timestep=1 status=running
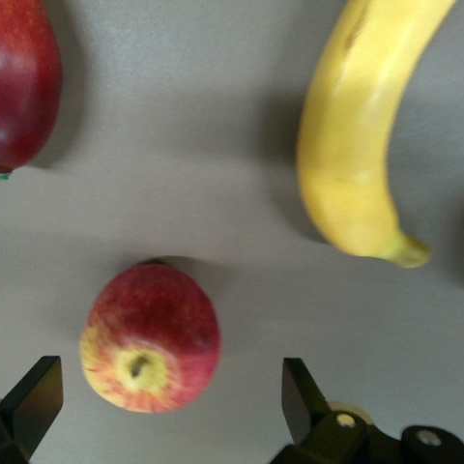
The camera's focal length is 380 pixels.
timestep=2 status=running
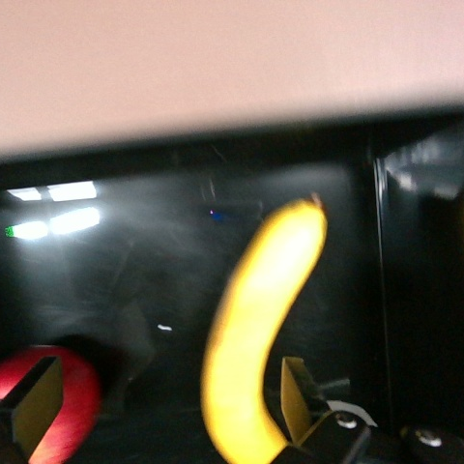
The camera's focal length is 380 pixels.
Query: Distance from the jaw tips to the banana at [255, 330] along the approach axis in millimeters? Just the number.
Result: 58
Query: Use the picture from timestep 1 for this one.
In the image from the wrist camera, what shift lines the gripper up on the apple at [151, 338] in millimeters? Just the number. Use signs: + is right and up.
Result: -9, +16
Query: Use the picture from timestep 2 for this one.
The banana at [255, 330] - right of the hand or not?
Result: yes
